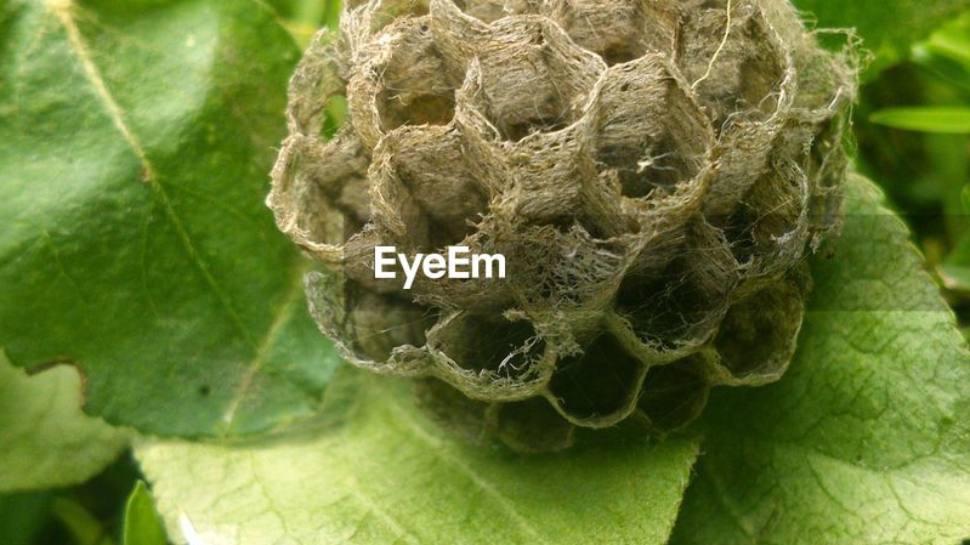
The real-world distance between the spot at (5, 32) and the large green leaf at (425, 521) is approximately 4.1 cm.
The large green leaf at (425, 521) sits 9.1 cm from the camera.
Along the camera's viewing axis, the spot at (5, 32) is 10.1 cm out.
